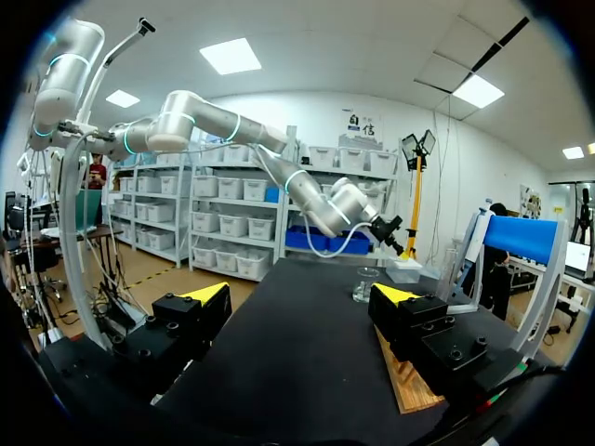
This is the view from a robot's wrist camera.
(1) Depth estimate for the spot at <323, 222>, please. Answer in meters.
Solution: 0.61
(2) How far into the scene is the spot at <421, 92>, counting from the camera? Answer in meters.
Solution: 1.84
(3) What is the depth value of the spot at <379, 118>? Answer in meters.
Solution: 2.30
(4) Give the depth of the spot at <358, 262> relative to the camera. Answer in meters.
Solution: 2.32
